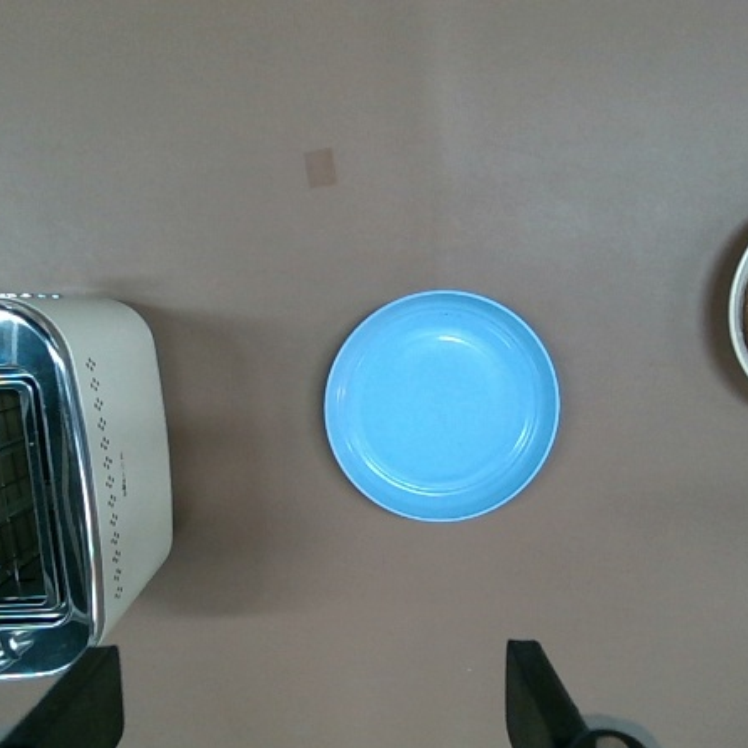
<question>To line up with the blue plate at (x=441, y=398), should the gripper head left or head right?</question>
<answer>right</answer>
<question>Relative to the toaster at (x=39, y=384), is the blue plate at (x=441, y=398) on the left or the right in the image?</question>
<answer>right</answer>
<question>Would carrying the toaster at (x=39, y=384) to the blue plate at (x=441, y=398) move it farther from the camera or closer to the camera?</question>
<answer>farther</answer>
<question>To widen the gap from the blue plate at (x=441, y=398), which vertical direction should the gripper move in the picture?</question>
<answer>down</answer>
